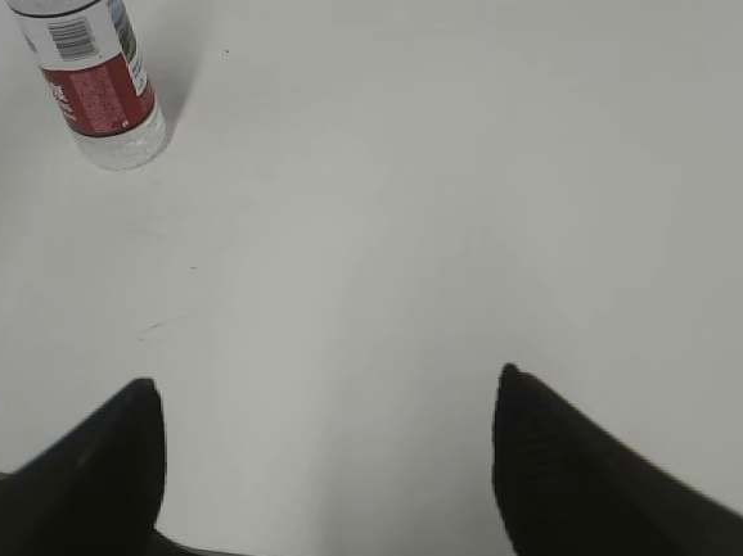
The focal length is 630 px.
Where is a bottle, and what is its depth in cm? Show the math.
Position in the image: (98, 80)
Opposite edges: (51, 94), (139, 51)
Apparent span = sqrt((139 - 51)^2 + (94 - 51)^2) = 98 px
Real span ≈ 6.1 cm
Depth = focal length * real span / apparent span = 630 * 6.1 / 98 = 39.2 cm
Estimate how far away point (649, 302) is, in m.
0.380
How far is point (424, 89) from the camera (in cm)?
49.6
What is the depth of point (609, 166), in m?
0.444
